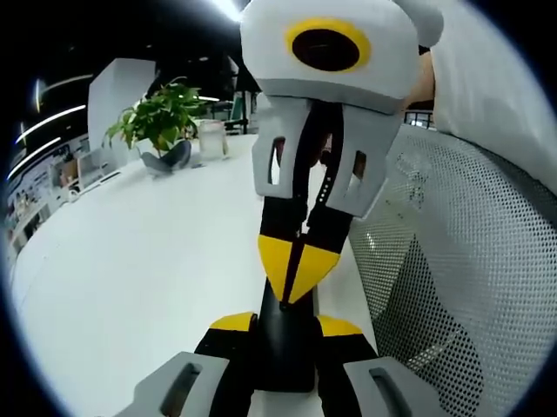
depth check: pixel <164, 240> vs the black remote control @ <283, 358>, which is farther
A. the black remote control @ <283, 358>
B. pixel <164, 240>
B.
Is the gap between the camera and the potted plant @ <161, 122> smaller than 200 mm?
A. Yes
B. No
B.
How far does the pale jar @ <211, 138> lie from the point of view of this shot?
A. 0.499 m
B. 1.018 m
A.
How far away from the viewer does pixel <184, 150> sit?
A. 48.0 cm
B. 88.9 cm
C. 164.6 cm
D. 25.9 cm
A.
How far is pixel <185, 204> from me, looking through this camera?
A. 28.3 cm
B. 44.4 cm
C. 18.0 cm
A.
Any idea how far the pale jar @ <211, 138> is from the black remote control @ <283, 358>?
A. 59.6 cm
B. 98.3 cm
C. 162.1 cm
A.
